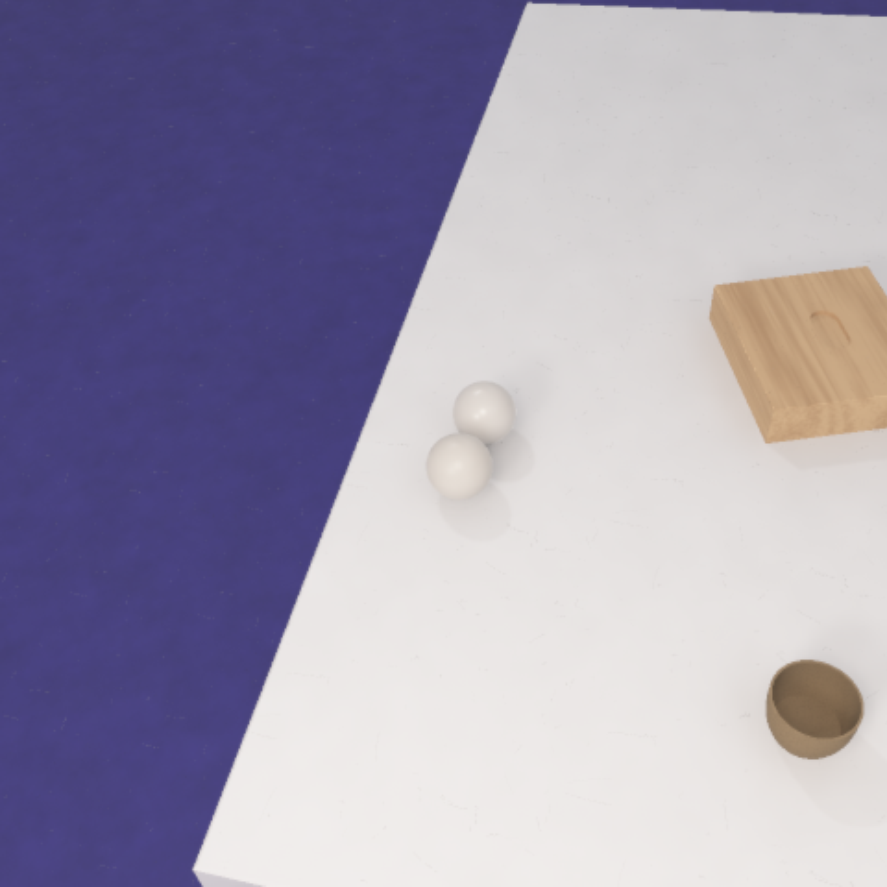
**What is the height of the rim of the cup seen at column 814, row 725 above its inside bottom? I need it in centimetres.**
About 2.8 centimeters

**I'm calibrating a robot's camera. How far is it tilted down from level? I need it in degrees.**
About 47°

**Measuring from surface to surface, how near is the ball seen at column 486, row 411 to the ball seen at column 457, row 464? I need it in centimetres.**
About 0.8 centimeters

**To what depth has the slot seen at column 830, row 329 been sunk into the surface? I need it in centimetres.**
About 0.4 centimeters

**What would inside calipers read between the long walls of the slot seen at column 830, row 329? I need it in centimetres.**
About 1.9 centimeters

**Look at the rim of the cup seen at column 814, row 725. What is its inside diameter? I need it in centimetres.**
About 4.3 centimeters

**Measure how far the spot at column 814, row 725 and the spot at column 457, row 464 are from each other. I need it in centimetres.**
About 25.0 centimeters

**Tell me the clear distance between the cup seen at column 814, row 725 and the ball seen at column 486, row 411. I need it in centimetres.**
About 23.4 centimeters

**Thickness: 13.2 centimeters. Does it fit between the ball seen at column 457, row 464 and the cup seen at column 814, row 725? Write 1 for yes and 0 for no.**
1

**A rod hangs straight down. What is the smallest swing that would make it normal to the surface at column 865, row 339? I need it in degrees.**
About 0°

